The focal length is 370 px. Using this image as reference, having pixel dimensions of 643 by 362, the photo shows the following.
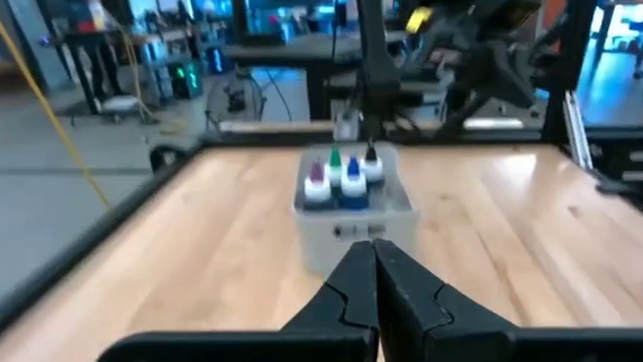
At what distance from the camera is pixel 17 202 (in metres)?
2.447

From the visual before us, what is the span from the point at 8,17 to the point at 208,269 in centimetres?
541.7

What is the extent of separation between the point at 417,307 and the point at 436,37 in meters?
0.367

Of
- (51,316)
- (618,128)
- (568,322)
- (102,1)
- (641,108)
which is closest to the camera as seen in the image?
(568,322)

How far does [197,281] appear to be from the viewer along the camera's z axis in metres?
0.418

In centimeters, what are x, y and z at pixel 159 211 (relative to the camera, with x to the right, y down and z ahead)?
(-25.1, 4.8, 57.2)

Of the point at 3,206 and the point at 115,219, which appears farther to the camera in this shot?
the point at 3,206

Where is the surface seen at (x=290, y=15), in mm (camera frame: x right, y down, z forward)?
(-112, -610, 1350)

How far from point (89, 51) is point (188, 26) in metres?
1.067

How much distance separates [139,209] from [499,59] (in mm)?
546

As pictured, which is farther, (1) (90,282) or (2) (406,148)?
(2) (406,148)

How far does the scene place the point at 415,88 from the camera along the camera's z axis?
0.988 m

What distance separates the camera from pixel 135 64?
3.934 m

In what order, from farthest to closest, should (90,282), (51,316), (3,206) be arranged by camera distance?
(3,206), (90,282), (51,316)

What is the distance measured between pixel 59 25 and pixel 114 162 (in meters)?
1.925

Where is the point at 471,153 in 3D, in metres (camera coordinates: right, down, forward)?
(0.298, -0.055, 0.712)

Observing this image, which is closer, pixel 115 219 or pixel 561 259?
pixel 561 259

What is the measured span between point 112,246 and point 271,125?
0.496 meters

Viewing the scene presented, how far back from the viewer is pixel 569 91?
67.5 cm

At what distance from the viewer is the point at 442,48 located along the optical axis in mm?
385

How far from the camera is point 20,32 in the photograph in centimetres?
427.4

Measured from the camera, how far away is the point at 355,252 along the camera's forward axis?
0.308ft

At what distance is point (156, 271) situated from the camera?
17.31 inches
